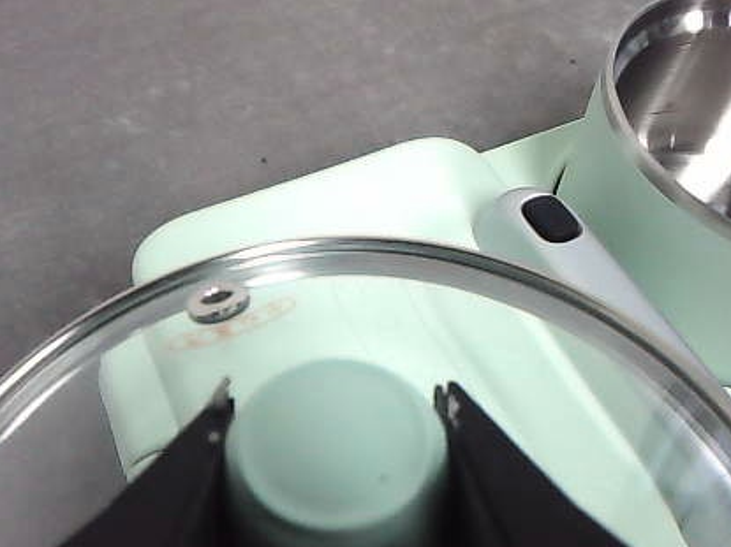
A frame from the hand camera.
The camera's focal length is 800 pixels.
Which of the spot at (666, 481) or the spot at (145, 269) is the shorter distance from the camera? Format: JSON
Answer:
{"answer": "spot at (666, 481)"}
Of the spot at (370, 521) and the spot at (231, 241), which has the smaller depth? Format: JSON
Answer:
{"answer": "spot at (370, 521)"}
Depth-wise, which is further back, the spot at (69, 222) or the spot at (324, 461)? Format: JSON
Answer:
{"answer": "spot at (69, 222)"}
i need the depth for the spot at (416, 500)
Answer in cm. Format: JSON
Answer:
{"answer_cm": 9.8}
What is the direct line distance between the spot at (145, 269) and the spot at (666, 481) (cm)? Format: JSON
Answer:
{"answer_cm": 21.6}
